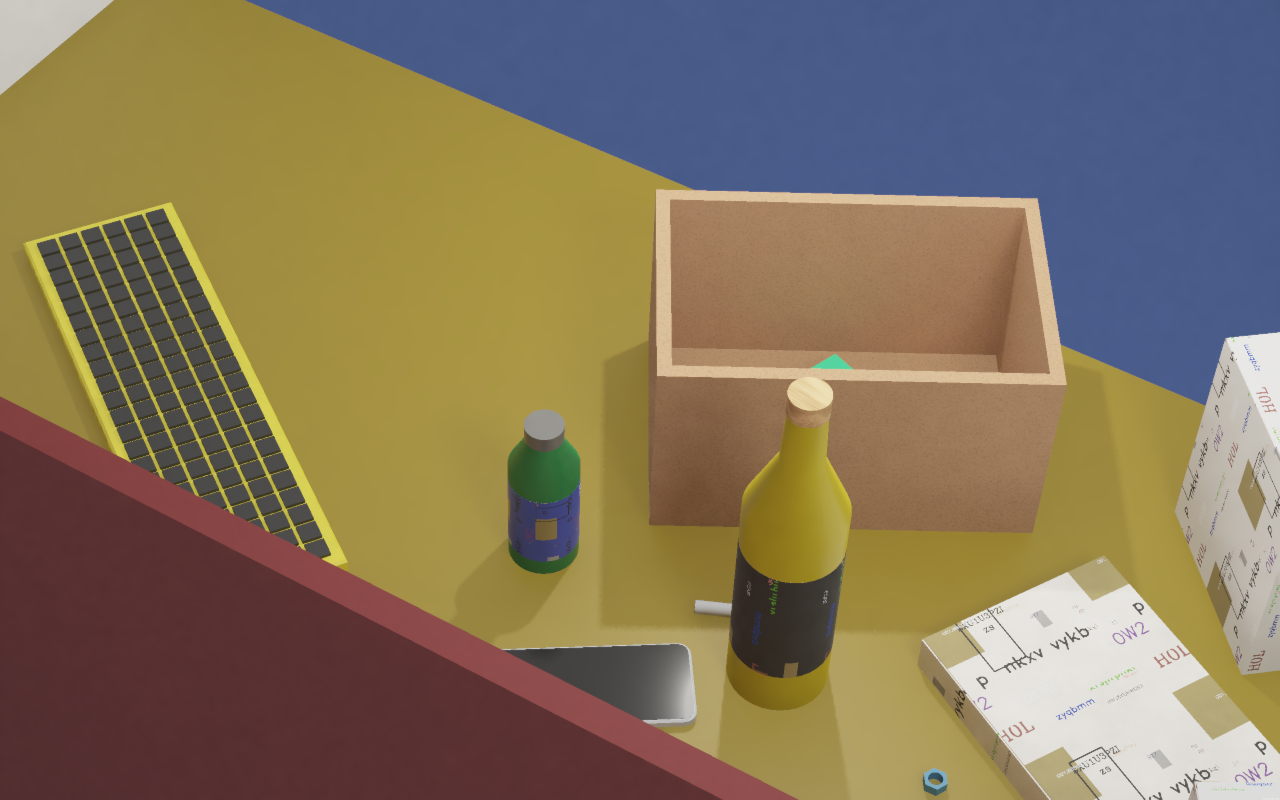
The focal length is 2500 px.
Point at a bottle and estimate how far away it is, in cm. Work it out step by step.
Position in the image: (543, 496)
Edge pixels: (508, 492), (579, 492)
Size in the image = 579 - 508 = 71 px
True size: about 5.3 cm
Depth = focal length * true size / size in the image = 2500 * 5.3 / 71 = 186.6 cm
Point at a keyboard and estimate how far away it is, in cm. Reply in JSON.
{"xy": [174, 372], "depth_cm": 202.2}
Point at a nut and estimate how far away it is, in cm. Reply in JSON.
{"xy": [937, 776], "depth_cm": 179.4}
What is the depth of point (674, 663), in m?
1.85
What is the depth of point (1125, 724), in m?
1.80
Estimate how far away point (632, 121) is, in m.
3.36
